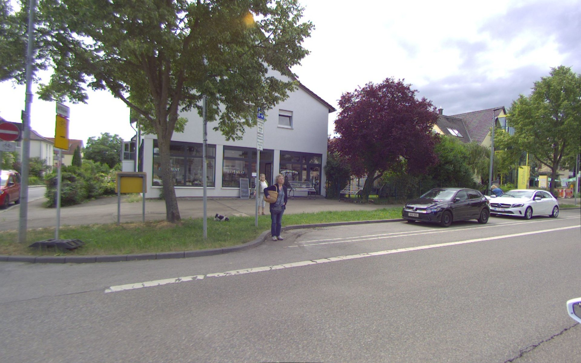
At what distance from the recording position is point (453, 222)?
470 inches

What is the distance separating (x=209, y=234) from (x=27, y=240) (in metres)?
3.57

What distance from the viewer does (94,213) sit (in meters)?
10.6

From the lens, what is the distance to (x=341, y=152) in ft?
76.1

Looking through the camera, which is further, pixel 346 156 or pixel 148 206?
pixel 346 156

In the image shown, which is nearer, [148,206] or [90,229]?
[90,229]

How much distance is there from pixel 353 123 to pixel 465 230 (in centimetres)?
1102

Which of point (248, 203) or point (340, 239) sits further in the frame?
point (248, 203)

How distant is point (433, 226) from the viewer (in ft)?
35.1

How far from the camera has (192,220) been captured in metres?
9.21

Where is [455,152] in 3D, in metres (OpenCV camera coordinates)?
(11.99, -2.20, 21.99)

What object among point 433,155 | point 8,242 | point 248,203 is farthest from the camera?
point 433,155

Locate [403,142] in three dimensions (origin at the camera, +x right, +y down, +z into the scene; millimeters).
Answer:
(6446, -2305, 17379)

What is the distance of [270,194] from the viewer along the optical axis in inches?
301

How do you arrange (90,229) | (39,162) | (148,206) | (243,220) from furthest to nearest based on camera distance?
(39,162), (148,206), (243,220), (90,229)

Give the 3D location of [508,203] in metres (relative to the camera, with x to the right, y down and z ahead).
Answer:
(10.52, 0.92, 14.51)

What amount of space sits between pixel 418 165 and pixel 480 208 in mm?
7523

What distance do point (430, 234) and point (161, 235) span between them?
746 centimetres

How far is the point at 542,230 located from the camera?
1017 centimetres

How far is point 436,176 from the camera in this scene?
22.9 metres

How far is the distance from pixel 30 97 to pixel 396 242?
8910 mm

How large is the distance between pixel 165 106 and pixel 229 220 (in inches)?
158

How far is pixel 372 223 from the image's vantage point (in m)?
11.0
